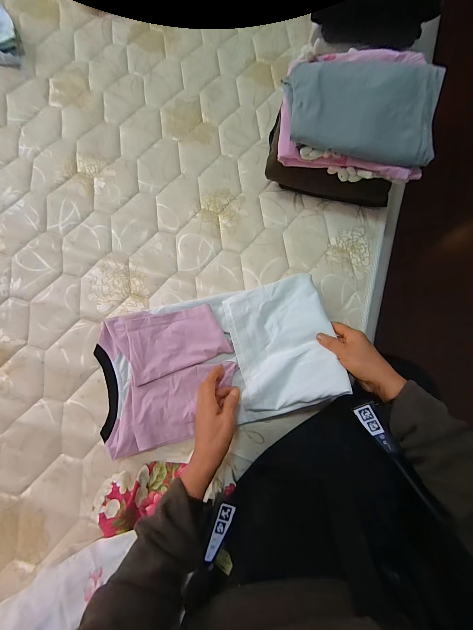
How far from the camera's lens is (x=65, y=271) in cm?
52.0

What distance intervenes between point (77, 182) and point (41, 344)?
1.146 feet

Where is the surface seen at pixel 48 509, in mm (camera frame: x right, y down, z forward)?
(-303, 313, 420)

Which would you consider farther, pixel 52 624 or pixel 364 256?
pixel 364 256

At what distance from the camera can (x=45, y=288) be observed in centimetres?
51.0

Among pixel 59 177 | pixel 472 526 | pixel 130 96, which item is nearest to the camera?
pixel 472 526

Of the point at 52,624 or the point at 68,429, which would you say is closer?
the point at 52,624

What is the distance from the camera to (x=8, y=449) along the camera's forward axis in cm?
43.7

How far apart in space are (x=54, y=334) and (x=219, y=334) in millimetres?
309

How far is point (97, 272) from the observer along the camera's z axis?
521 millimetres

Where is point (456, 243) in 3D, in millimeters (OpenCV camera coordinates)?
(923, -301, 1091)

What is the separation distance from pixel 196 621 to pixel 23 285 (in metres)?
0.59

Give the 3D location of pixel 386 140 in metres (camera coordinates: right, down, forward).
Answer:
(0.254, -0.295, 0.441)

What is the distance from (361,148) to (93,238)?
53.1cm

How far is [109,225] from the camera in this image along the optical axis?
1.793 ft

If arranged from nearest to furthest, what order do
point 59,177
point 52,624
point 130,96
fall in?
point 52,624
point 59,177
point 130,96

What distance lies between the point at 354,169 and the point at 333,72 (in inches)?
6.34

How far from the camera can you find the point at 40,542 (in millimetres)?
410

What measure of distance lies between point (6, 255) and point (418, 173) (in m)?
0.80

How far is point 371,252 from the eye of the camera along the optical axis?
1.774 ft

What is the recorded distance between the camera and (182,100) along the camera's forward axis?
61.8cm

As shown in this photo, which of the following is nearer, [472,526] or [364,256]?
[472,526]

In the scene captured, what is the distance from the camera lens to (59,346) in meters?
0.48
